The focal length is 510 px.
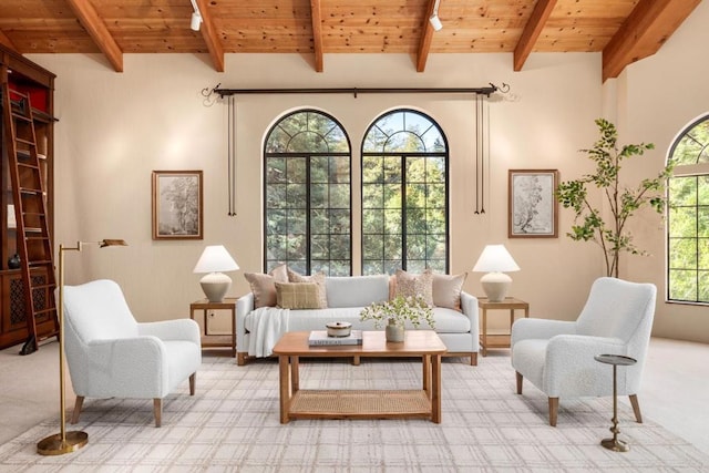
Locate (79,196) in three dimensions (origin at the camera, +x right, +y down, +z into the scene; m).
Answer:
(-3.50, -0.51, 6.46)

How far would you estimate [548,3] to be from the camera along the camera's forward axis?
5.51m

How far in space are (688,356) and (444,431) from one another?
3444 mm

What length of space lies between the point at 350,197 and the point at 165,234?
2396 mm

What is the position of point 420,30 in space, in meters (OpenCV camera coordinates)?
(0.79, -2.48, 6.13)

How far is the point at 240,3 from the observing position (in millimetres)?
5785

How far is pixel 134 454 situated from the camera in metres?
2.84

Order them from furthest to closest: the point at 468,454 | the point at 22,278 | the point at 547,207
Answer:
1. the point at 547,207
2. the point at 22,278
3. the point at 468,454

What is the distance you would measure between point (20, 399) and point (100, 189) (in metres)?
3.26

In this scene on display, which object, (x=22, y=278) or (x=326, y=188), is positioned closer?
(x=22, y=278)

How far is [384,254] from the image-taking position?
6.64 metres

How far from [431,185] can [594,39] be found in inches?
105

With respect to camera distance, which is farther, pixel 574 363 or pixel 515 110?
pixel 515 110

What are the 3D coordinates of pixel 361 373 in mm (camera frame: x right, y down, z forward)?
(64, 1226, 4539)

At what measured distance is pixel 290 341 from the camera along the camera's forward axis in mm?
3697

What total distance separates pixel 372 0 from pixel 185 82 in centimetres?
257

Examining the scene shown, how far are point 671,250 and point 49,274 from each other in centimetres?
741

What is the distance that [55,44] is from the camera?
20.8 feet

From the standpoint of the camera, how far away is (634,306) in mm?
3295

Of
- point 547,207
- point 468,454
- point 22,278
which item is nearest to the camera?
point 468,454

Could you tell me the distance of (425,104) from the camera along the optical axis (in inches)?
256

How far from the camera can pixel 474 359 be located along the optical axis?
4.89m

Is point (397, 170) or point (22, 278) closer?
point (22, 278)
